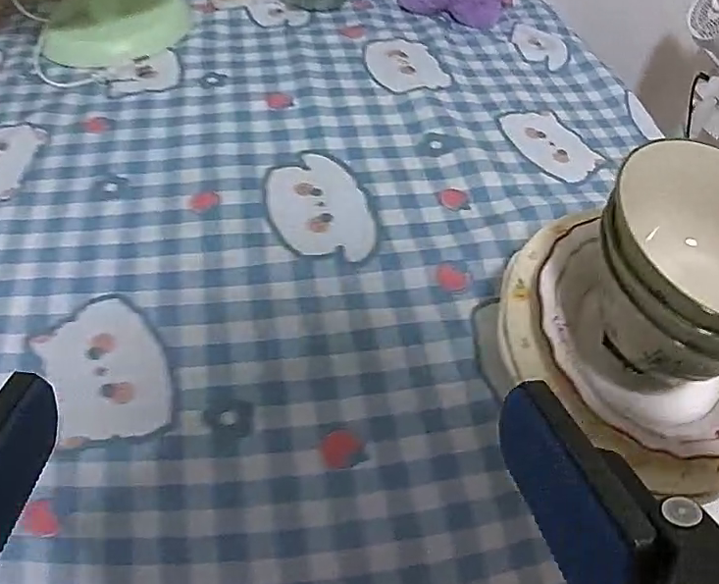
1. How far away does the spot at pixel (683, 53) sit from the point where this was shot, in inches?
35.0 inches
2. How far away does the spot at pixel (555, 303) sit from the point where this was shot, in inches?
13.3 inches
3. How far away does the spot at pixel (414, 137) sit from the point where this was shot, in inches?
19.6 inches
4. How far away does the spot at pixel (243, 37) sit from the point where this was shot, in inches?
22.8 inches
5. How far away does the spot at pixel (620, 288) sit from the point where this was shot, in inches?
10.9 inches
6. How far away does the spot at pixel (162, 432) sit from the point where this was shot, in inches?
12.4 inches
